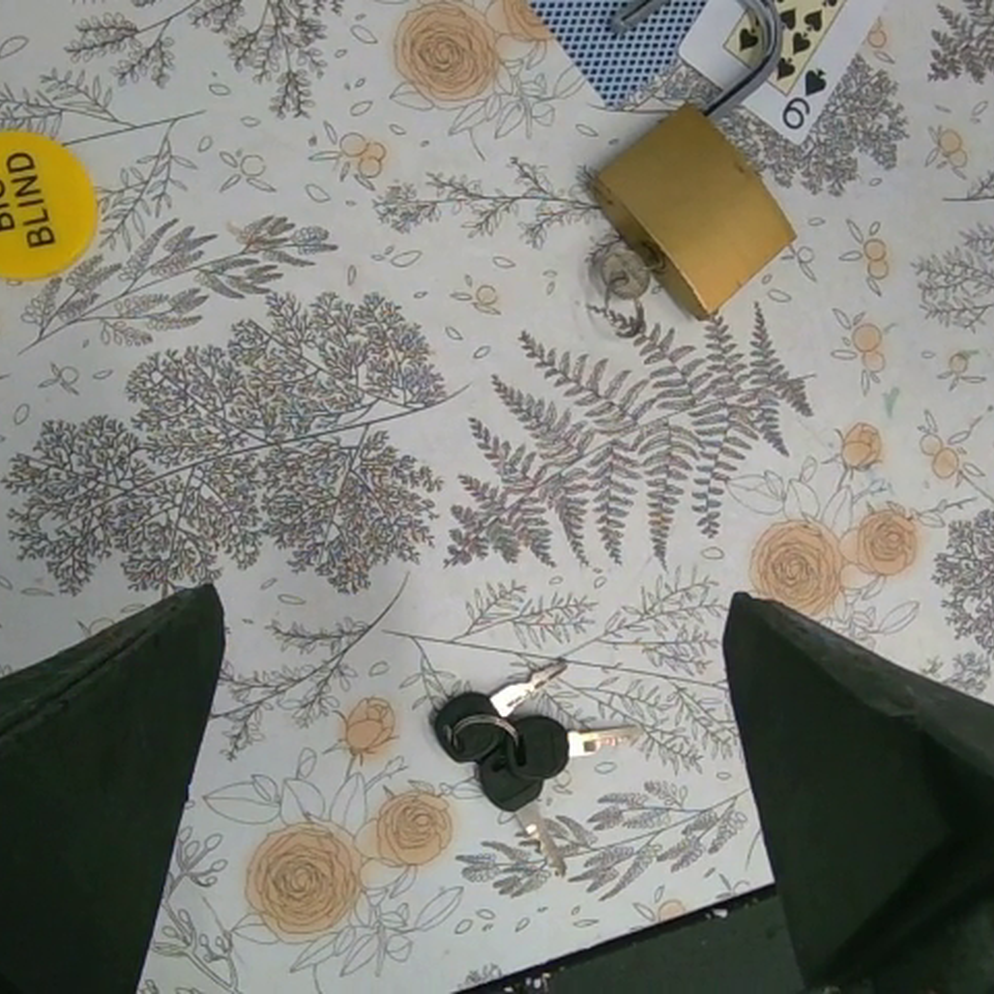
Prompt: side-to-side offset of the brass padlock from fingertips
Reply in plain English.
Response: I'd say 7.5 centimetres to the right.

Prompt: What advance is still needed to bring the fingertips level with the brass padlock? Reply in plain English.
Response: 21.4 centimetres more.

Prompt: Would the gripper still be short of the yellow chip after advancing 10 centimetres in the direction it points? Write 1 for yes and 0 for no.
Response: 1

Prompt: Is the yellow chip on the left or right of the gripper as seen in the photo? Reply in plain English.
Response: Hmm, left.

